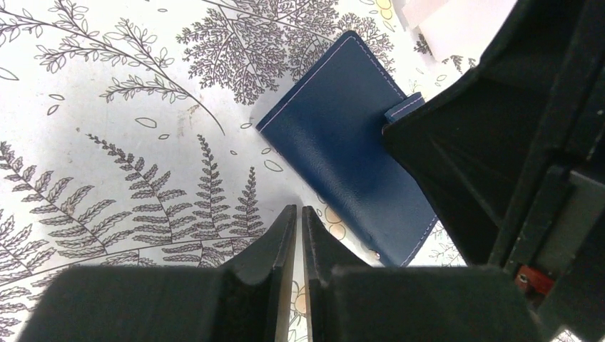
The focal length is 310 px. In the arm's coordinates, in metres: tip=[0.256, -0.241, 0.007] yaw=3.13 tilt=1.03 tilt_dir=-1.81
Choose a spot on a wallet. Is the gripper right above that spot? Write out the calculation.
Wallet: at (324, 122)
Where the gripper would land: (296, 212)
Error right in the picture ≈ 0.010 m
Error up in the picture ≈ 0.043 m
Picture right, in the arm's axes = (cos(yaw), sin(yaw)) = (cos(3.13), sin(3.13)) = (-1.000, 0.012)
Picture up, in the arm's axes = (-sin(yaw), cos(yaw)) = (-0.012, -1.000)
Move = error right × picture right + error up × picture up = 0.010 × (-1.000, 0.012) + 0.043 × (-0.012, -1.000) = (-0.011, -0.043) m
Target = tip + move = (0.256, -0.241) + (-0.011, -0.043) = (0.245, -0.284) m
Distance to move = √((-0.011)² + (-0.043)²) = 0.044 m
Lined up (within 0.02 m)? 0.044 ≥ 0.02, so no
